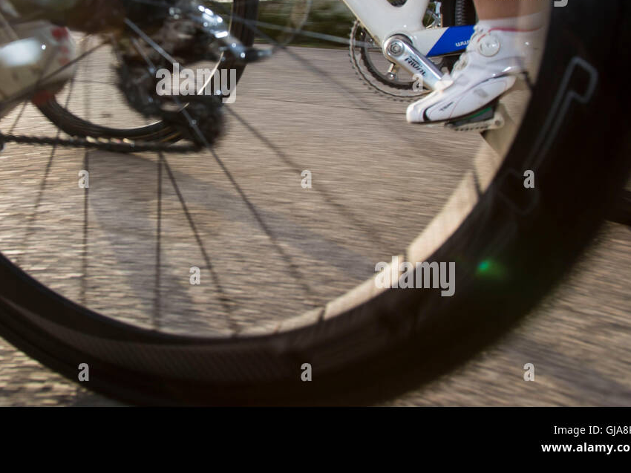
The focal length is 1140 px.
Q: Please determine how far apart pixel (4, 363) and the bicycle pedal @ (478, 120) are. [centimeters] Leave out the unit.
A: 72.1
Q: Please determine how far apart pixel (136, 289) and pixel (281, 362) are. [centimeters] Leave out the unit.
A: 50.7
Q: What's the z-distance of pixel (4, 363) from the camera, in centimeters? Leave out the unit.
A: 152.4
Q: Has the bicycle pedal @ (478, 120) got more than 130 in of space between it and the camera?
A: nope
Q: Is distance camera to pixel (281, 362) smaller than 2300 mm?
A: yep
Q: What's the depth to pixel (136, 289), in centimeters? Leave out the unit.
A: 170.6
